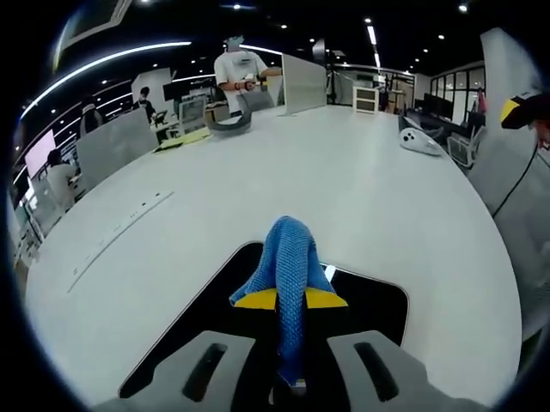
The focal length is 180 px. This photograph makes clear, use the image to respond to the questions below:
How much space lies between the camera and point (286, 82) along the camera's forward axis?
79.4 centimetres

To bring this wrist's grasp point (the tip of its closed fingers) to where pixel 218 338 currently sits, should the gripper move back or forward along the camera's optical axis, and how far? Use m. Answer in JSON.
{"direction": "back", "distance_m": 0.070}

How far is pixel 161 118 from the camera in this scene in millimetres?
3149

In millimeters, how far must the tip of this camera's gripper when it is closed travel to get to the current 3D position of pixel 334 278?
45

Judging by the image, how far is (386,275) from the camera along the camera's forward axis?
0.137 metres

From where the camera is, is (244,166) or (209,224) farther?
(244,166)

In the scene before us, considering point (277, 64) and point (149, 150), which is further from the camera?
point (277, 64)

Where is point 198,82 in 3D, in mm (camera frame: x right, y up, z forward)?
(-2772, 4039, 4206)

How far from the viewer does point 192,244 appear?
18.3 cm

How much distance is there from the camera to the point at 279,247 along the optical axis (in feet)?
0.414

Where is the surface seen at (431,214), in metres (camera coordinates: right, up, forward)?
(0.205, -0.006, 0.193)

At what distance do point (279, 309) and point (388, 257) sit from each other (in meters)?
0.123

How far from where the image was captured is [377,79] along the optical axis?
170.08 inches

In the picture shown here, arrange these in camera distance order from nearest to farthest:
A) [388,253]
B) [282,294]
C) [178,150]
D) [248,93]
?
[282,294] → [388,253] → [178,150] → [248,93]

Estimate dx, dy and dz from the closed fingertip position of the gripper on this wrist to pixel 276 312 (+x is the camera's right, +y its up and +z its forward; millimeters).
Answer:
(-2, -1, -45)

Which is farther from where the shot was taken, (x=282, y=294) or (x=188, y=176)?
(x=188, y=176)

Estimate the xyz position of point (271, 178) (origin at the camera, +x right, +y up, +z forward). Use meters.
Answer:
(-0.023, 0.052, 0.293)

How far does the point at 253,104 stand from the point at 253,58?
47.0 centimetres

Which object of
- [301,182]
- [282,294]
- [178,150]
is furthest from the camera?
[178,150]

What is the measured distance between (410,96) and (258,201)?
6.568 metres

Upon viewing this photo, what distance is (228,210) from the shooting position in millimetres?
229

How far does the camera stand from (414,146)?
39.3 centimetres

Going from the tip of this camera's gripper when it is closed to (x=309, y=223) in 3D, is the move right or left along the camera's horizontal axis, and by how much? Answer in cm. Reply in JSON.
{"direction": "right", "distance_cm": 3.0}

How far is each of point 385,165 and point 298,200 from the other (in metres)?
0.217

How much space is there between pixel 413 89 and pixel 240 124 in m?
6.392

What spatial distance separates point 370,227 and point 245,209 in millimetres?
154

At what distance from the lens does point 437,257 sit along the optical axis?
138mm
